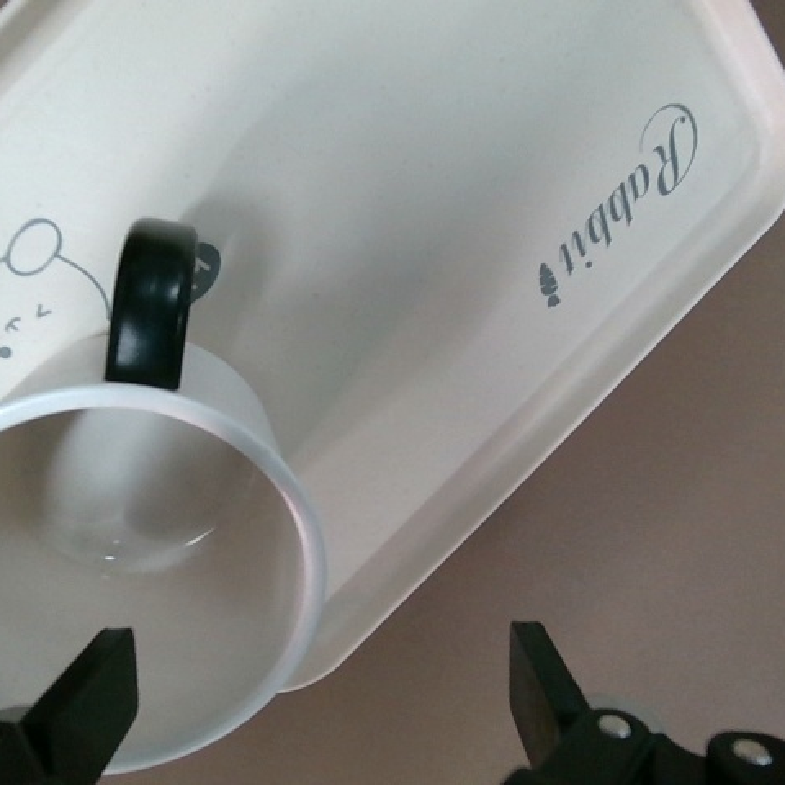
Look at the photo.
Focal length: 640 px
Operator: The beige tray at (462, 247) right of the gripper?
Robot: Yes.
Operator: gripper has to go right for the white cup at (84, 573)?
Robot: No.
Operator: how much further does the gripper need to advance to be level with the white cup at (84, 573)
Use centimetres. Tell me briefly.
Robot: Still 4.6 centimetres.
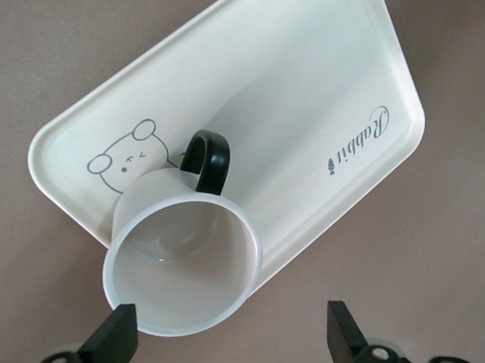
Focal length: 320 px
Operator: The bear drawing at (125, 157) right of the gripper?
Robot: No.
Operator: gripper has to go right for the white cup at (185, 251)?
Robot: No.
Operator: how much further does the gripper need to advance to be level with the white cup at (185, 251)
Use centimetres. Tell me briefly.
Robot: Still 11.9 centimetres.
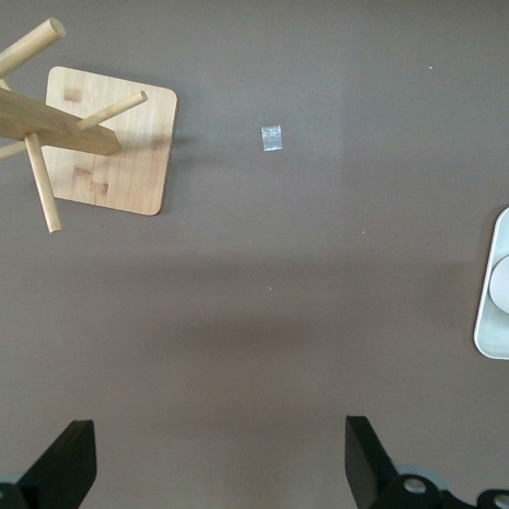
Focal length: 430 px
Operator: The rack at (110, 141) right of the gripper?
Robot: No.
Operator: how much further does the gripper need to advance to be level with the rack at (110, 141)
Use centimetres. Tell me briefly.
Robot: Still 35.2 centimetres.
